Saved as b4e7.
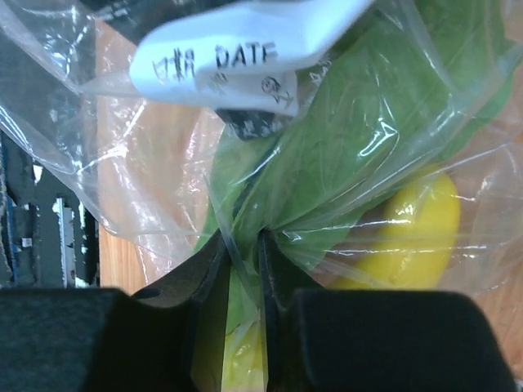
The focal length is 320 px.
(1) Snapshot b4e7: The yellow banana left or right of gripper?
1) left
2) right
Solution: 2) right
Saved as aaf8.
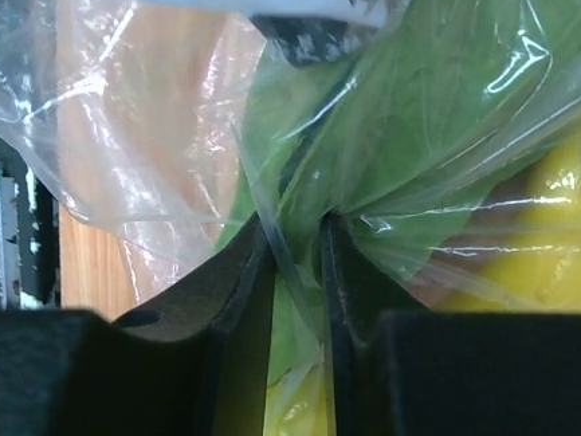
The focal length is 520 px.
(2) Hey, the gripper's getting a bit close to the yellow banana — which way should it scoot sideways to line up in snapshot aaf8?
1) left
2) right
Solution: 2) right
